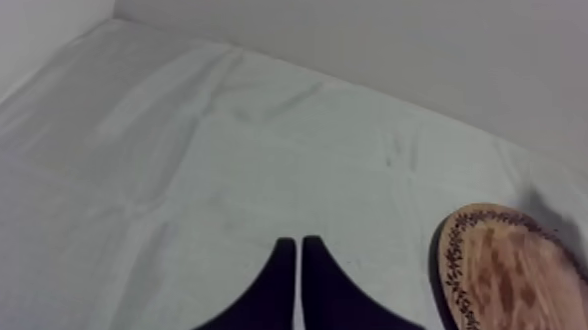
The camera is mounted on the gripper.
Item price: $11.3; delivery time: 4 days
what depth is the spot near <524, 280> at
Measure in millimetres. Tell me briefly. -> About 356 millimeters from the camera.
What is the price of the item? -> $11.3
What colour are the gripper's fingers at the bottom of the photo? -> Black or very dark
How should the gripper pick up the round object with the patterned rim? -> Grip it gently by the rim and keep it level as you lift.
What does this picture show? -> A dark two-fingered gripper is over a pale, creased surface, with a round brownish object with a patterned rim at the lower right.
